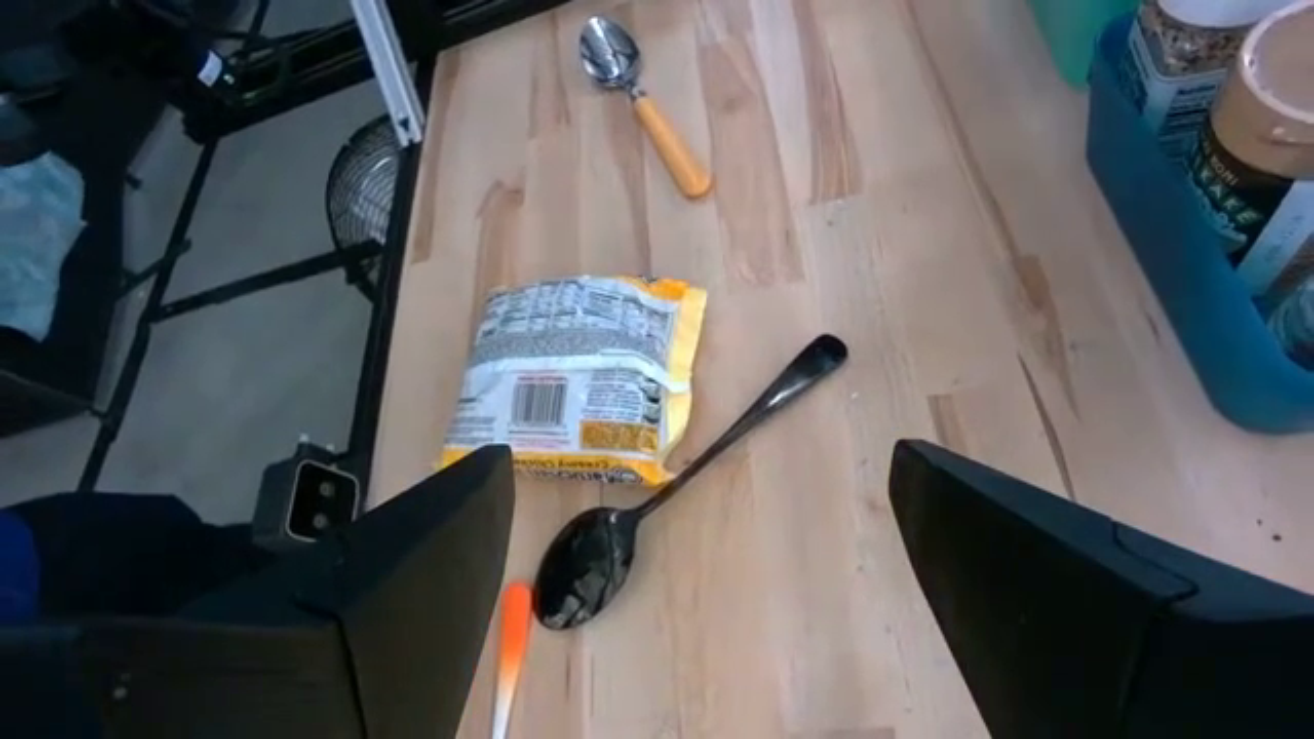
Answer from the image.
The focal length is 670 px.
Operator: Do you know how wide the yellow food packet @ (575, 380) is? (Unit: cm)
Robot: 12.1
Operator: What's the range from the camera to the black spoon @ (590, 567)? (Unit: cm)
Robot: 32.0
